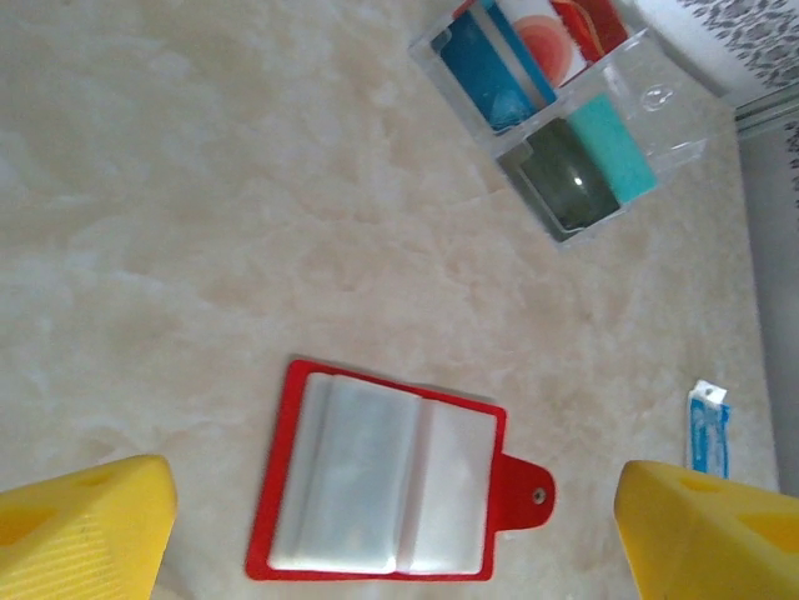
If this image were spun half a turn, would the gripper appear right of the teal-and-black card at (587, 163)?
yes
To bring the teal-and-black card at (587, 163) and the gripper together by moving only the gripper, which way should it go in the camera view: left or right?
right
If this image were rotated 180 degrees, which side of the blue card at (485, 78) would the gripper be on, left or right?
right
